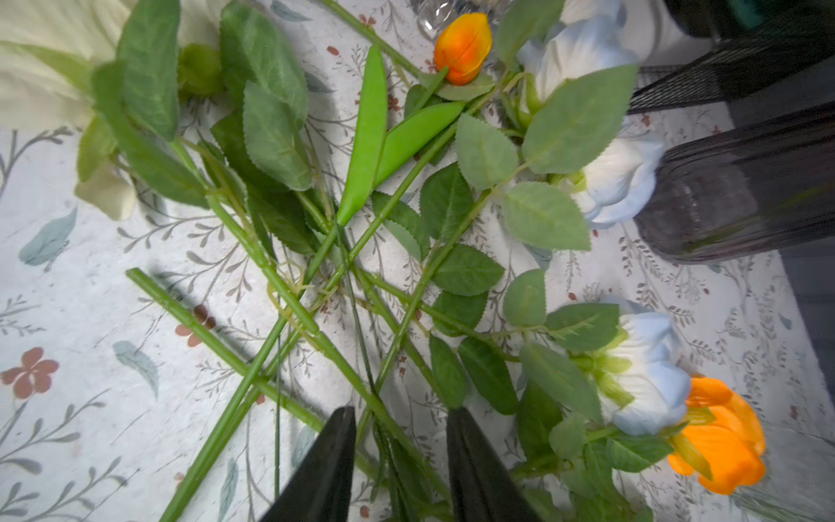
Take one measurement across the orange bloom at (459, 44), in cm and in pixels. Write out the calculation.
Actual size ≈ 3.4 cm
Edge pixels: (440, 35), (486, 57)
Size in the image = sqrt((486 - 440)^2 + (57 - 35)^2) = 51 px
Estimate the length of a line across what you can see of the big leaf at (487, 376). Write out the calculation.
Actual size ≈ 2.4 cm
Edge pixels: (474, 384), (506, 367)
Size in the image = sqrt((506 - 474)^2 + (384 - 367)^2) = 36 px
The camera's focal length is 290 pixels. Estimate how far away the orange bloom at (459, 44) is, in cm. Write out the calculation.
Depth = focal length * actual size / size in the image = 290 * 3.4 / 51 = 19.3 cm
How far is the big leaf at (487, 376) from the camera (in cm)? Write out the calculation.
Depth = focal length * actual size / size in the image = 290 * 2.4 / 36 = 19.3 cm
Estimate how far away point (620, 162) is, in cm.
18.9
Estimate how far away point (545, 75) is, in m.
0.178
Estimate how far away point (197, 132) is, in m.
0.163
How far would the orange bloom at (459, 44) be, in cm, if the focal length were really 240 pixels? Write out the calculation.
Depth = focal length * actual size / size in the image = 240 * 3.4 / 51 = 16.0 cm
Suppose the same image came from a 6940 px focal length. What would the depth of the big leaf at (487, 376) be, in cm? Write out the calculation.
Depth = focal length * actual size / size in the image = 6940 * 2.4 / 36 = 462.7 cm
